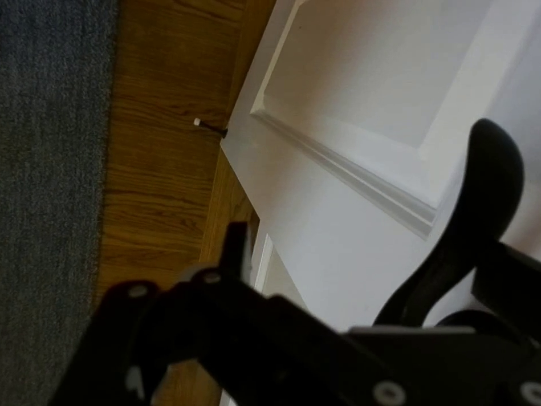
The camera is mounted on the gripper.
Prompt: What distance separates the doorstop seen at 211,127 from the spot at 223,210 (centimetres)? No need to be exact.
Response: roughly 22 centimeters

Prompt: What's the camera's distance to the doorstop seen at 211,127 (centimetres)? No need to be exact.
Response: roughly 103 centimeters

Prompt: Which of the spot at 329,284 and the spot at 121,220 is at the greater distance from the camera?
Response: the spot at 121,220

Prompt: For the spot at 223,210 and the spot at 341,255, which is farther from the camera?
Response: the spot at 223,210

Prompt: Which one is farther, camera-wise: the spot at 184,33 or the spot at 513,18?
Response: the spot at 184,33

